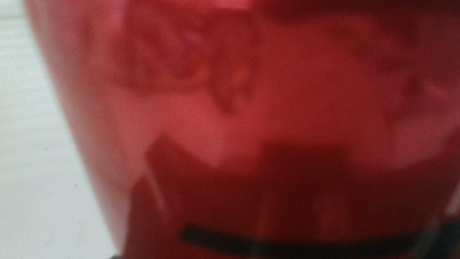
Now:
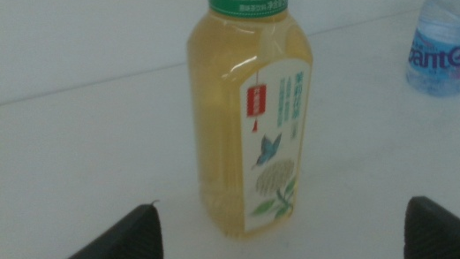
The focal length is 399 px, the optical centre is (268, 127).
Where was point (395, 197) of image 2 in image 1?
out of view
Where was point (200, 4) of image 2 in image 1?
out of view
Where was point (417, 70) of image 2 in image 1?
out of view
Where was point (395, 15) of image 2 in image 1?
out of view
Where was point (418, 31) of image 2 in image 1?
out of view
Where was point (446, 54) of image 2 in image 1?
out of view
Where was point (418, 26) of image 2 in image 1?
out of view
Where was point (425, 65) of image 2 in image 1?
out of view
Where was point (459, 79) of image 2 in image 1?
out of view
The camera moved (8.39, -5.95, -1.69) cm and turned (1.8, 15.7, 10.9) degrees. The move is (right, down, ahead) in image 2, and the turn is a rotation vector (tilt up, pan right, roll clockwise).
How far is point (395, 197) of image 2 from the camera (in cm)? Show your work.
Same point in image 1: out of view, so can't triangulate
Estimated depth ≈ 30.2 cm
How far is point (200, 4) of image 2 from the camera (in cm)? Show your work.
Same point in image 1: out of view, so can't triangulate
Estimated depth ≈ 45.0 cm
